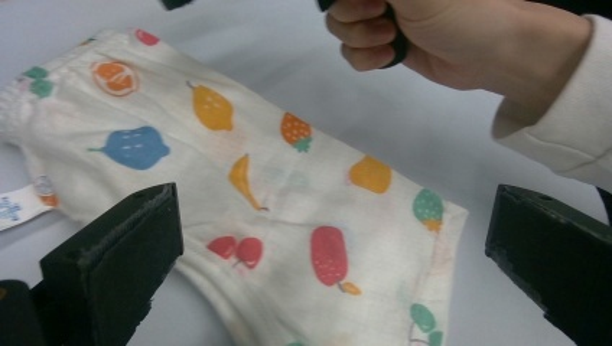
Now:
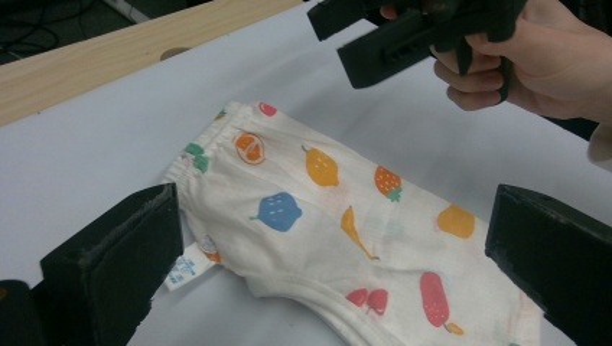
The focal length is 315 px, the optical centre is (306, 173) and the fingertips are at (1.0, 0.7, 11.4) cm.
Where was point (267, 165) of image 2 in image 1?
[138, 99]
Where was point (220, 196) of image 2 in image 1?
[61, 127]
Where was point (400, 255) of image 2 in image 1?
[297, 208]
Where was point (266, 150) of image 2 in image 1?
[141, 84]
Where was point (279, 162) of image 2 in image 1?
[158, 99]
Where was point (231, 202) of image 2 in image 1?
[74, 134]
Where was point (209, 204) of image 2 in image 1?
[38, 134]
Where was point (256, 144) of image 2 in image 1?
[127, 76]
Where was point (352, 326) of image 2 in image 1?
[214, 281]
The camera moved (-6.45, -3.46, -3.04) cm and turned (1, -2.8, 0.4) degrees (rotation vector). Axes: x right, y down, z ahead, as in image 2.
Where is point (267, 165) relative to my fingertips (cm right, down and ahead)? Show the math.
Same point in image 1: (138, 99)
Lens distortion: small
Without the rotation = (138, 99) rotated by (-1, 2.8, -0.4) degrees = (157, 108)
Parallax in x = 157 - 267 = -110 px
Pixels from centre = 157 - 306 = -149 px
Depth = (focal length * move right - pixels from centre * move ahead) / parallax = (315 * (-6.45) - (-149) * (-3.04)) / (-110) = (-2031.75 - 452.96) / (-110) = -2484.71 / (-110) = 22.6 cm
Right of the camera = (x - centre x) * depth / focal length = (267 - 306) * 22.6 / 315 = -2.8 cm
Down from the camera = (y - centre y) * depth / focal length = (165 - 173) * 22.6 / 315 = -0.6 cm
From the fingertips = (right, down, depth) - fingertips = (-2.8, -0.6, 22.6) - (1.0, 0.7, 11.4) = (-3.8, -1.3, 11.2) cm
Between the fingers? no
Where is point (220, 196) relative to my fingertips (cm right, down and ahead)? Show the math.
Same point in image 1: (61, 127)
Lens distortion: small
Without the rotation = (61, 127) rotated by (-1, 2.8, -0.4) degrees = (85, 136)
Parallax in x = 85 - 220 = -135 px
Pixels from centre = 85 - 306 = -221 px
Depth = (focal length * move right - pixels from centre * move ahead) / parallax = (315 * (-6.45) - (-221) * (-3.04)) / (-135) = (-2031.75 - 671.84) / (-135) = -2703.59 / (-135) = 20.0 cm
Right of the camera = (x - centre x) * depth / focal length = (220 - 306) * 20.0 / 315 = -5.5 cm
Down from the camera = (y - centre y) * depth / focal length = (196 - 173) * 20.0 / 315 = 1.5 cm
From the fingertips = (right, down, depth) - fingertips = (-5.5, 1.5, 20.0) - (1.0, 0.7, 11.4) = (-6.5, 0.8, 8.6) cm
Between the fingers? no
